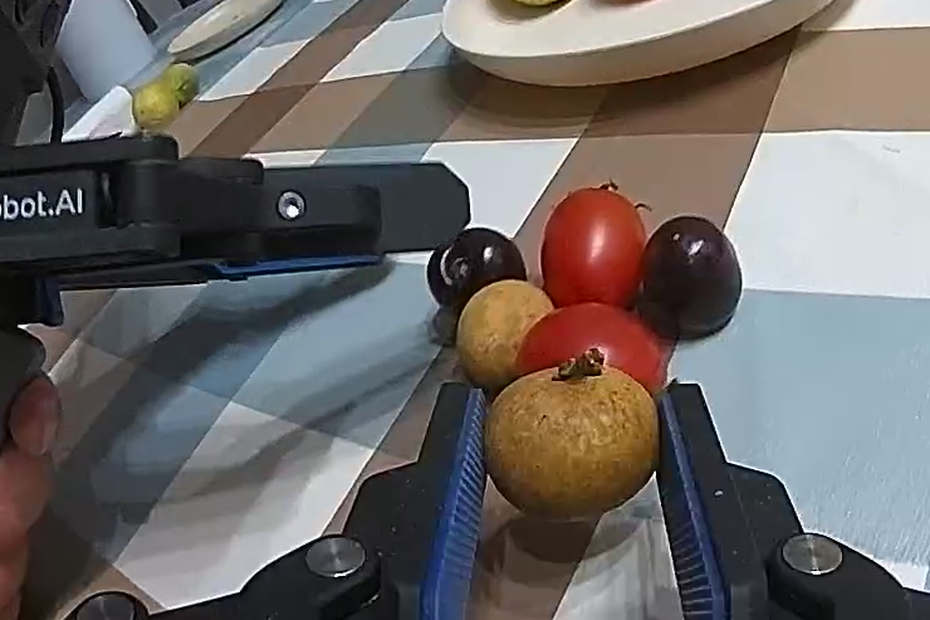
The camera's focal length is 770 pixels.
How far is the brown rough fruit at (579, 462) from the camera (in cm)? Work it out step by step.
Real size: about 2.7 cm
Edge pixels: (545, 371), (599, 513)
Apparent size = sqrt((599 - 545)^2 + (513 - 371)^2) = 152 px
Depth = focal length * real size / apparent size = 770 * 2.7 / 152 = 13.7 cm
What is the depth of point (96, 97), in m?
1.280
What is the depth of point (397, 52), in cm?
48.3
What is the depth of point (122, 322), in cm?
34.0
